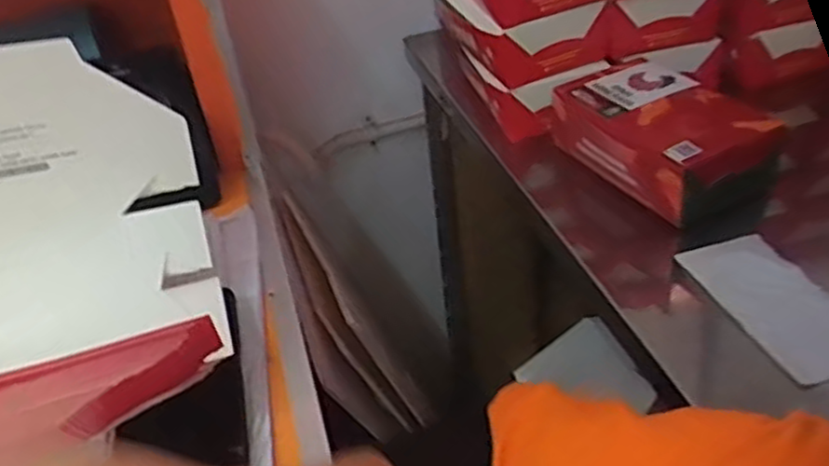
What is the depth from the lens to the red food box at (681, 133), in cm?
65.8
